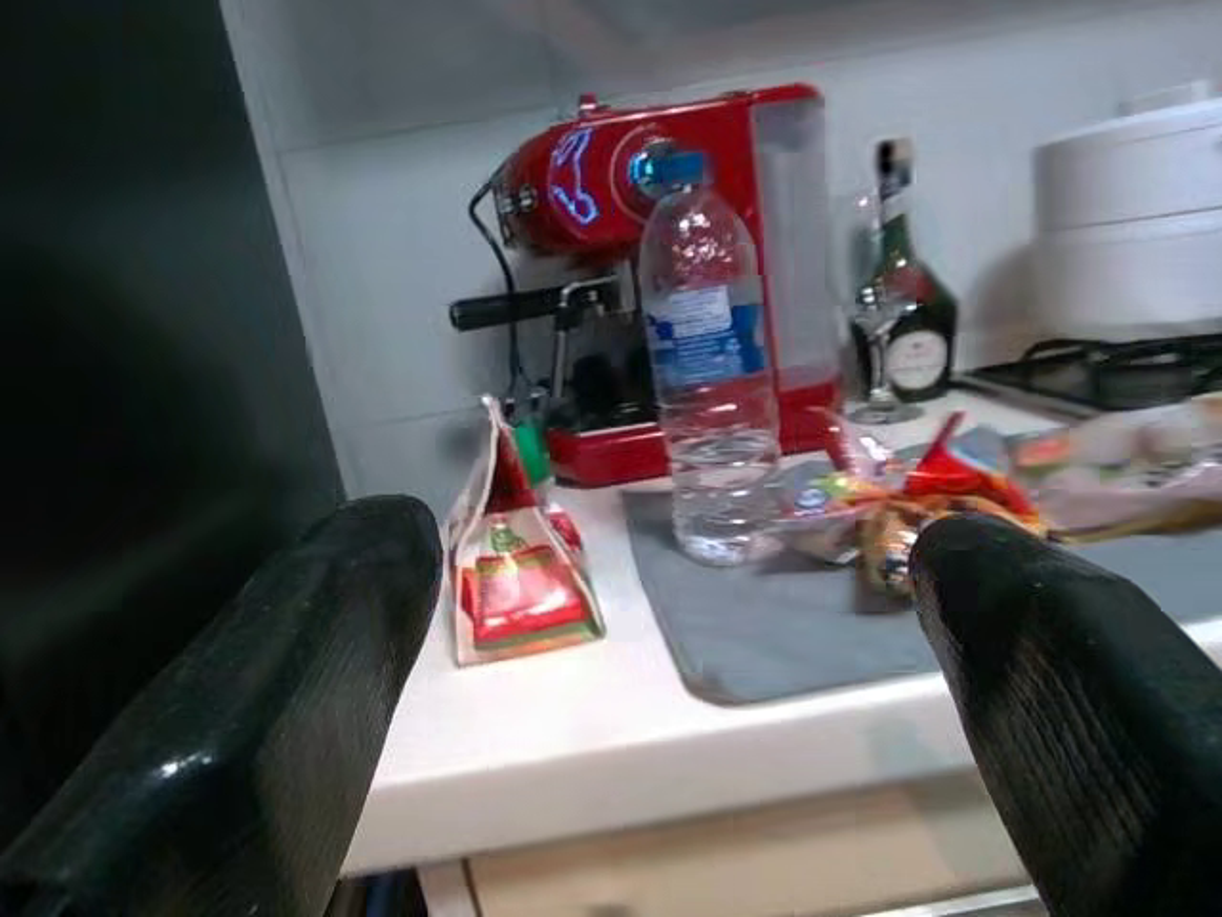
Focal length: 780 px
Width-wise, the blue-capped bottle at x=701, y=291 comes in at 0.06 meters.
When the blue-capped bottle at x=701, y=291 and the dark bottle at x=919, y=362 are compared by camera distance, the farther is the dark bottle.
The span of the blue-capped bottle at x=701, y=291 along its longest direction is 0.21 meters.
